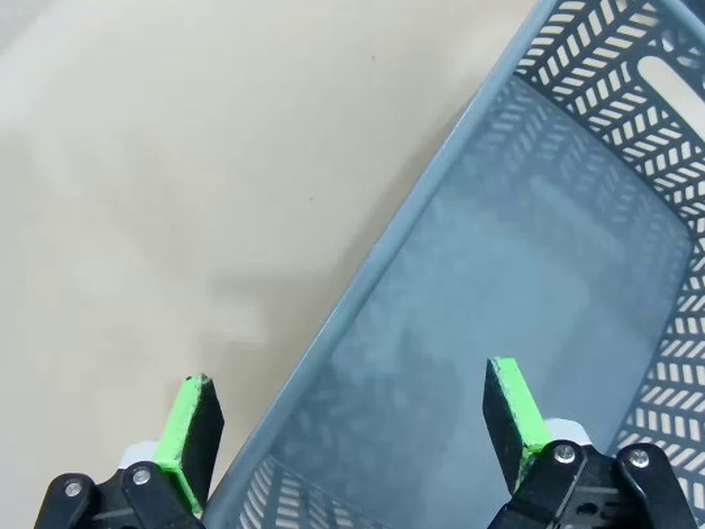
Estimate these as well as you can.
the point at (259, 165) z-depth:
10.1 inches
distance between the point at (495, 131) and the point at (34, 133):
11.2 inches
camera-to-point at (163, 146) distance:
9.8 inches
Euclidean distance the point at (524, 122) to the point at (191, 52):
8.3 inches
